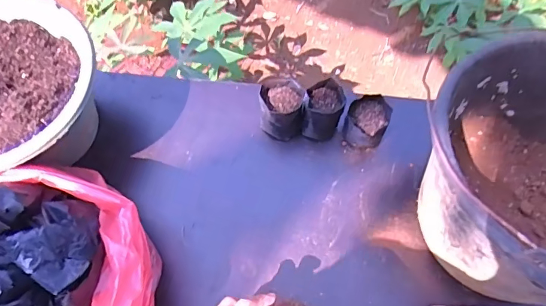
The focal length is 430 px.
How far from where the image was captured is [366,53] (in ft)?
5.219

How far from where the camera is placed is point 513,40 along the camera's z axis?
0.474 m

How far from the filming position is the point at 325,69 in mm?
1581

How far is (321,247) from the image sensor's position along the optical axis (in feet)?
2.004

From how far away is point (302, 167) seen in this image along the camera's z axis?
2.159ft

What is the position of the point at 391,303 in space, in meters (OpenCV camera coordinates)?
(0.155, 0.197, 0.565)

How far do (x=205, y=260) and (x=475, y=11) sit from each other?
114.9 cm

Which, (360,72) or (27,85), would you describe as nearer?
(27,85)

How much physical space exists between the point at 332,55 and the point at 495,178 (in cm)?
113.6

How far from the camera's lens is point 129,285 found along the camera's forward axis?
45.1cm

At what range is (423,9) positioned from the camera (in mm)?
1279

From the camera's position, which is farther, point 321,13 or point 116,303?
point 321,13

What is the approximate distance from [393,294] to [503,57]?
0.323 meters

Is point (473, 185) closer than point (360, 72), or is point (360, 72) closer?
point (473, 185)

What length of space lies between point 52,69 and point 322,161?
40.9 cm

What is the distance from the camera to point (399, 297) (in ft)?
1.864

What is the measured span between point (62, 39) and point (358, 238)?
0.507 m

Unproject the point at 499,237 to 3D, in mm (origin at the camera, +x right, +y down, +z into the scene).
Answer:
(204, 77, 391)

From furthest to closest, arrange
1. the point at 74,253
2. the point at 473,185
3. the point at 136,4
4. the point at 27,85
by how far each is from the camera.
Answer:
the point at 136,4 → the point at 27,85 → the point at 473,185 → the point at 74,253

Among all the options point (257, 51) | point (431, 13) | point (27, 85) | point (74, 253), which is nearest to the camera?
point (74, 253)

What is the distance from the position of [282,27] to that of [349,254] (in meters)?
1.230

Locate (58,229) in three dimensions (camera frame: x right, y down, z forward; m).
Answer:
(-0.235, 0.085, 0.475)

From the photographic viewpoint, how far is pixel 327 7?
168.7 centimetres
